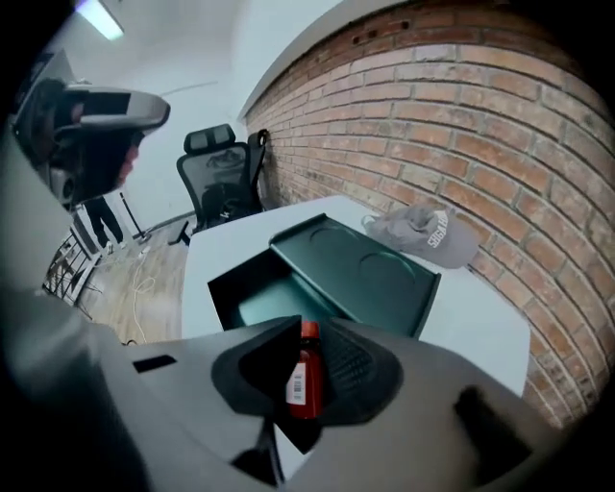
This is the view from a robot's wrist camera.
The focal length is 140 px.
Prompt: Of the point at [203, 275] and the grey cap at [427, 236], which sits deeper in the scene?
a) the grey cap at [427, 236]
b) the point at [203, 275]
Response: b

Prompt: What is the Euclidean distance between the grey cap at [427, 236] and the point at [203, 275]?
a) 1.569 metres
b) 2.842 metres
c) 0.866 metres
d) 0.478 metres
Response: d

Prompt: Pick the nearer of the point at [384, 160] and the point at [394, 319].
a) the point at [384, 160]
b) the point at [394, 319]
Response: b

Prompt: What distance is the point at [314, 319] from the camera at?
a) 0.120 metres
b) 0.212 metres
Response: b

